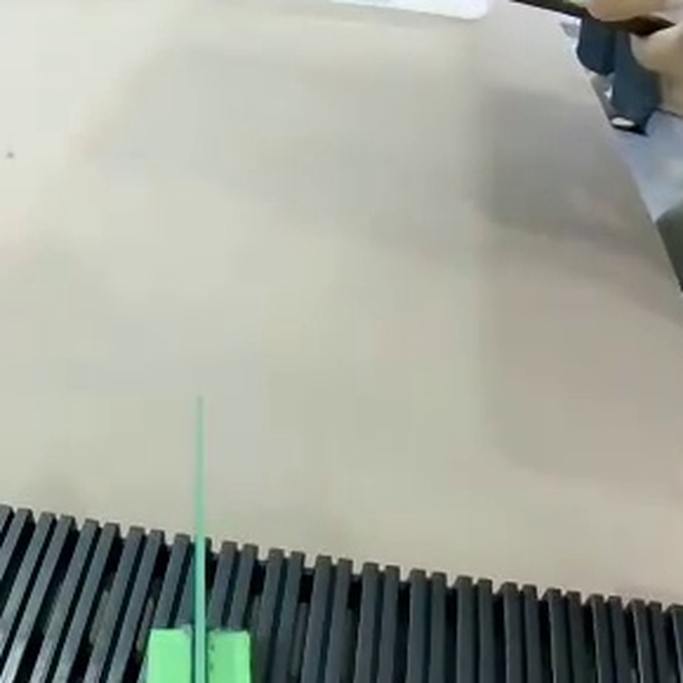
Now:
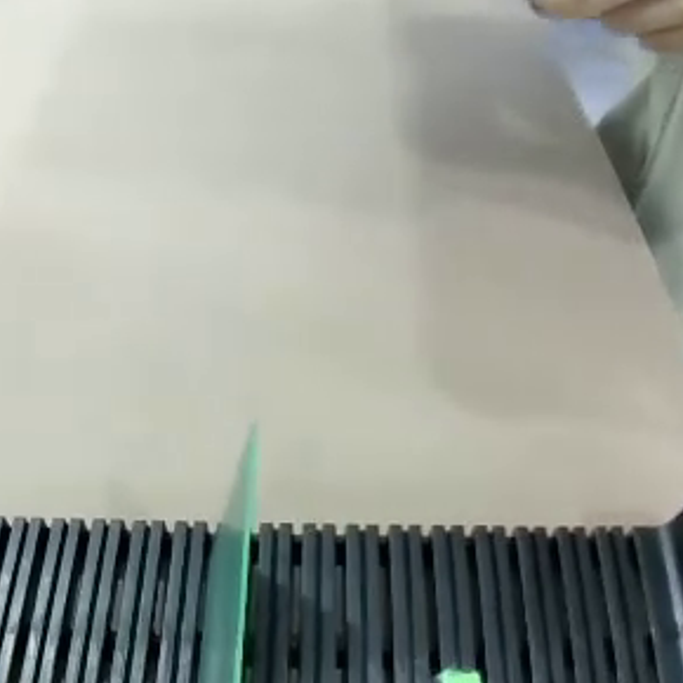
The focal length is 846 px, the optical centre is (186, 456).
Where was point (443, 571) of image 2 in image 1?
[467, 624]
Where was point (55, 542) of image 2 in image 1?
[40, 538]
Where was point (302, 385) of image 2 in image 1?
[330, 417]
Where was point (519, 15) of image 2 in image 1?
[590, 104]
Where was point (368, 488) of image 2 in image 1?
[389, 532]
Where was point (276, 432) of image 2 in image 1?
[297, 461]
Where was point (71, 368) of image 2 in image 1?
[86, 367]
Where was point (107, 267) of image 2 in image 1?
[138, 273]
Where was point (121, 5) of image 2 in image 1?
[187, 34]
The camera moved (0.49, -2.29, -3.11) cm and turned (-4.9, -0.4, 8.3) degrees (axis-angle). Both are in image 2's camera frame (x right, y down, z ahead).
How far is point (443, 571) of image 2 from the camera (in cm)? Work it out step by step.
Same point in image 1: (467, 624)
Lens distortion: too large to triangulate
Depth ≈ 28.9 cm
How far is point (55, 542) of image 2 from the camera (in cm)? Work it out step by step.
Same point in image 1: (40, 538)
Lens distortion: small
Without the rotation = (40, 538) rotated by (4.9, 0.4, -8.3) degrees = (55, 485)
Shift in y = 485 - 542 = -57 px
Pixels from centre = 485 - 456 = 29 px
Depth = (focal length * move down - pixels from centre * move ahead) / shift = (846 * (-2.29) - 29 * (-3.11)) / (-57) = (-1937.34 - (-90.19)) / (-57) = -1847.15 / (-57) = 32.4 cm
